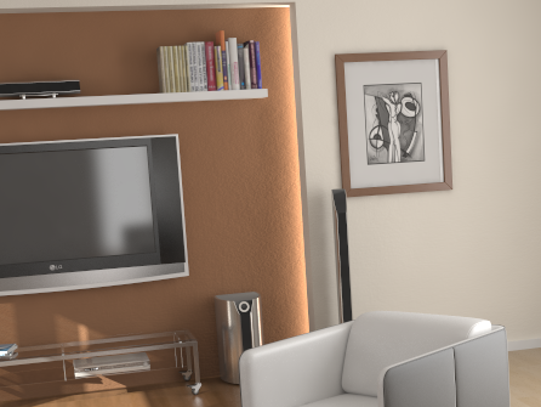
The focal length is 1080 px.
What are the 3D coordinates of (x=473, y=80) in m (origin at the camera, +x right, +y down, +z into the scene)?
(1.31, -0.79, 6.91)

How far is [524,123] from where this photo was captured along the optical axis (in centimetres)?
700

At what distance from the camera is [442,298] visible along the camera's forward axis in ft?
22.8

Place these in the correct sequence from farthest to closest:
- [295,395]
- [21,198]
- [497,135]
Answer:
[497,135] → [21,198] → [295,395]

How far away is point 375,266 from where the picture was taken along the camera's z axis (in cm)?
685

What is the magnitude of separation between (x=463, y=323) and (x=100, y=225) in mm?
2877

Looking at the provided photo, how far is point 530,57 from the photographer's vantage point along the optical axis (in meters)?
6.98

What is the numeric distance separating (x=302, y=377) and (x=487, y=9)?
329 centimetres

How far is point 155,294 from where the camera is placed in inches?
269

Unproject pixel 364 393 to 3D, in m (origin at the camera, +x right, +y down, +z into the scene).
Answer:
(0.41, 0.83, 4.69)

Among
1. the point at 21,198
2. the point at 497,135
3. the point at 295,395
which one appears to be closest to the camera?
the point at 295,395

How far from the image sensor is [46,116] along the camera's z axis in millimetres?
6636

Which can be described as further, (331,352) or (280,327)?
(280,327)

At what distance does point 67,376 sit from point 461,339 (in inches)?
113

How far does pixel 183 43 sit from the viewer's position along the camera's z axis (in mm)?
6780

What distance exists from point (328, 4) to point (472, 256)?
1.86m

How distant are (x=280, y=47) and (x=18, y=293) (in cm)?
221

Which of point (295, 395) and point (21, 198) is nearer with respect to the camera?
point (295, 395)

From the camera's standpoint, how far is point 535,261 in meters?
7.07

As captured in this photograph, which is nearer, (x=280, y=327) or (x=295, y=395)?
(x=295, y=395)

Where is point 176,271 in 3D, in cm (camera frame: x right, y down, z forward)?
(-58, 43, 677)

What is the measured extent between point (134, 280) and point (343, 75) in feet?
5.93

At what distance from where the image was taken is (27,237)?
656cm
